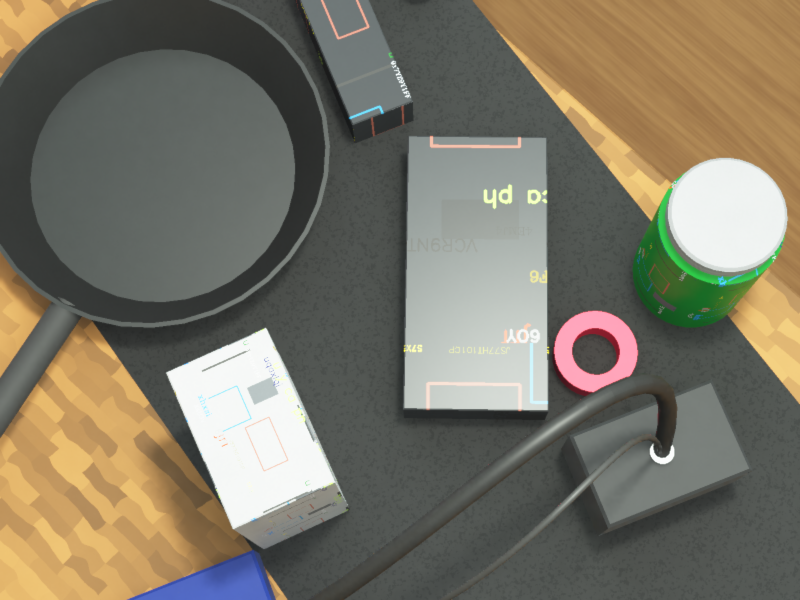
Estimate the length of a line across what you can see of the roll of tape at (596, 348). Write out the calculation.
Real span ~ 5.8 cm
Opposite edges: (554, 368), (631, 332)
Span in pixels = sqrt((631 - 554)**2 + (368 - 332)**2) = 85 px
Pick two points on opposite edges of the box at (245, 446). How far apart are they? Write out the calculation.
Real span ~ 6.3 cm
Opposite edges: (206, 464), (308, 419)
Span in pixels = sqrt((308 - 206)**2 + (464 - 419)**2) = 111 px
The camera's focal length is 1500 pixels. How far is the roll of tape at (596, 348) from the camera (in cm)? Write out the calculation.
Depth = focal length * real span / span in pixels = 1500 * 5.8 / 85 = 102.4 cm
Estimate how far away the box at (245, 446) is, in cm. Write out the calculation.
Depth = focal length * real span / span in pixels = 1500 * 6.3 / 111 = 85.1 cm
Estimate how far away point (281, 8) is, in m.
1.080
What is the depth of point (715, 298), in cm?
93.1
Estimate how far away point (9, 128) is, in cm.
103.3
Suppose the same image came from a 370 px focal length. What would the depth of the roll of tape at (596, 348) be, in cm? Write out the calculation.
Depth = focal length * real span / span in pixels = 370 * 5.8 / 85 = 25.2 cm
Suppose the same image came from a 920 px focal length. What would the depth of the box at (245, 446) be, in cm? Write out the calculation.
Depth = focal length * real span / span in pixels = 920 * 6.3 / 111 = 52.2 cm
